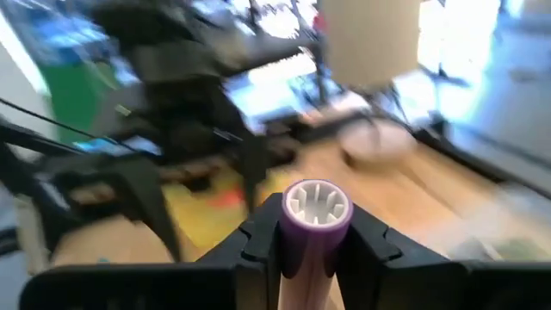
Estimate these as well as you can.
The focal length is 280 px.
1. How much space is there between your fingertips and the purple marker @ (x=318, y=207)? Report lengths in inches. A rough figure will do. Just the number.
1
